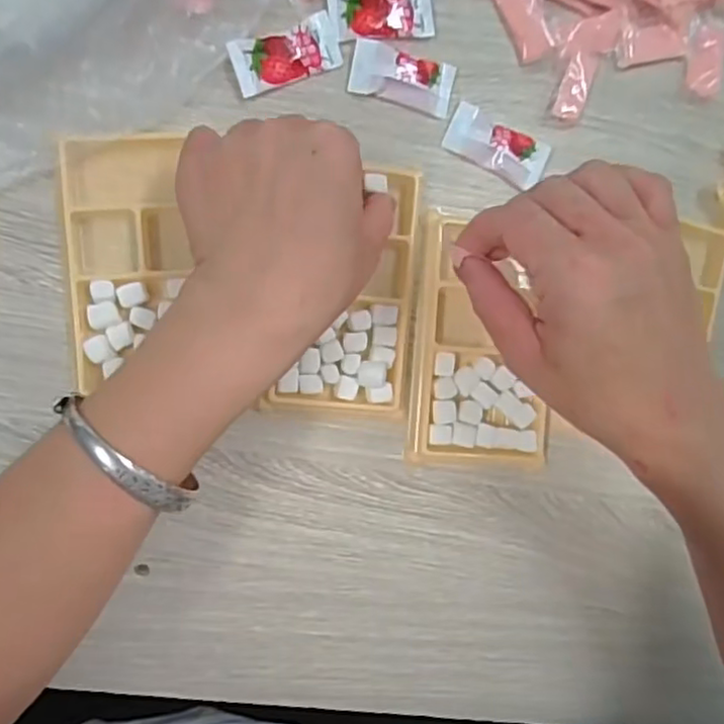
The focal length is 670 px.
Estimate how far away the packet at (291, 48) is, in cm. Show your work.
Edges: (233, 70), (338, 34)
Real size ≈ 5.8 cm
Apparent size = sqrt((338 - 233)^2 + (70 - 34)^2) = 111 px
Distance from the camera = focal length * real size / apparent size = 670 * 5.8 / 111 = 35.0 cm
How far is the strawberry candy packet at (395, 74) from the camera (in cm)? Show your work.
Edges: (351, 63), (452, 92)
Real size ≈ 5.7 cm
Apparent size = sqrt((452 - 351)^2 + (92 - 63)^2) = 105 px
Distance from the camera = focal length * real size / apparent size = 670 * 5.7 / 105 = 36.4 cm
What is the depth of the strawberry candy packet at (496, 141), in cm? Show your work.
Edges: (449, 123), (543, 173)
Real size ≈ 5.9 cm
Apparent size = sqrt((543 - 449)^2 + (173 - 123)^2) = 106 px
Distance from the camera = focal length * real size / apparent size = 670 * 5.9 / 106 = 37.3 cm
